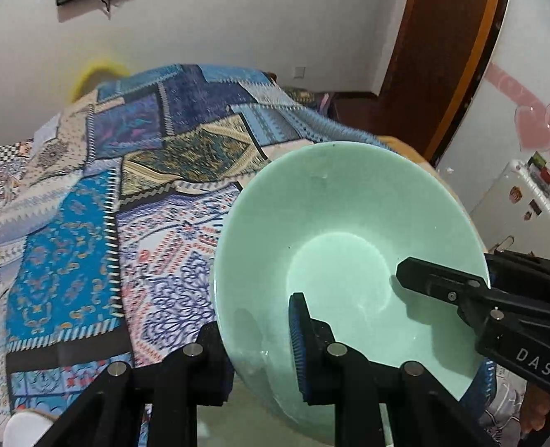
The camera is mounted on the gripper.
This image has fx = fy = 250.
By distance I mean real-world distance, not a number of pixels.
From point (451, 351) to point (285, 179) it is 13.8cm.
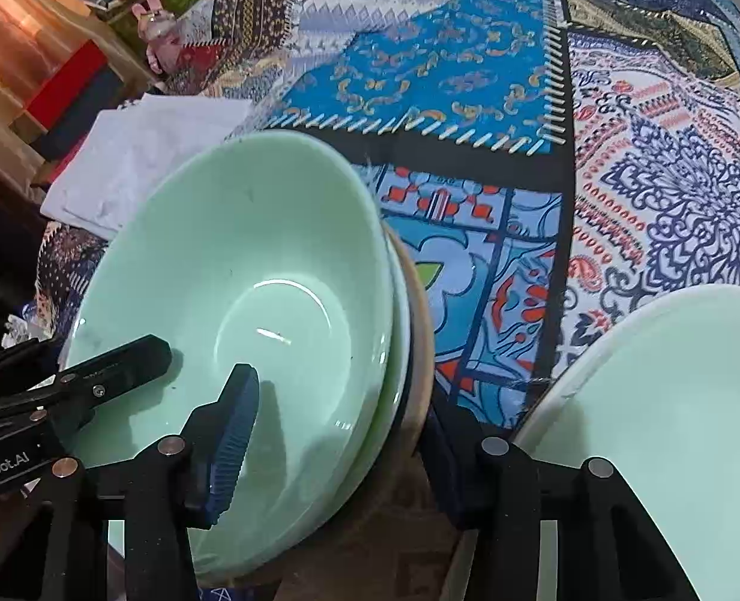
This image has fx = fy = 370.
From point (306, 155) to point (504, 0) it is 30.9cm.
